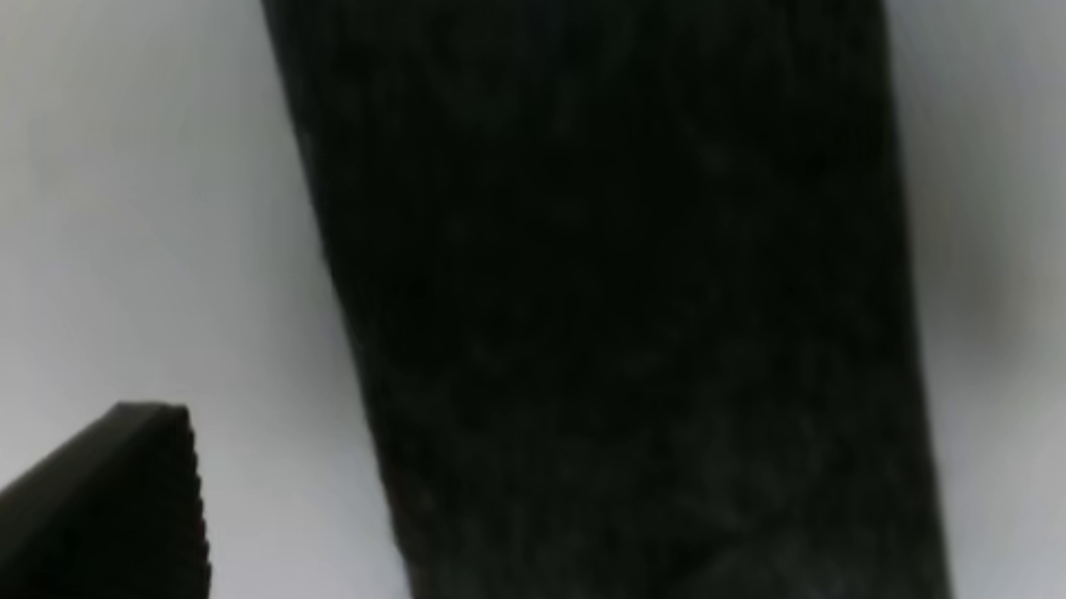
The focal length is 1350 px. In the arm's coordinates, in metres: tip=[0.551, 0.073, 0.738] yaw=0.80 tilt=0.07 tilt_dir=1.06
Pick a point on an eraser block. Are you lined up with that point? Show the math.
Eraser block: pixel (595, 145)
Where the gripper would land: (662, 415)
Offset right in the picture ≈ -0.006 m
Offset up in the picture ≈ 0.026 m
Picture right, in the arm's axes = (cos(yaw), sin(yaw)) = (cos(0.80), sin(0.80)) = (0.697, 0.717)
Picture up, in the arm's axes = (-sin(yaw), cos(yaw)) = (-0.717, 0.697)
Move = offset right × picture right + offset up × picture up = -0.006 × (0.697, 0.717) + 0.026 × (-0.717, 0.697) = (-0.023, 0.014) m
Target = tip + move = (0.551, 0.073) + (-0.023, 0.014) = (0.528, 0.087) m
Distance to move = √((-0.023)² + 0.014²) = 0.027 m
Lined up (within 0.02 m)? 0.027 ≥ 0.02, so no
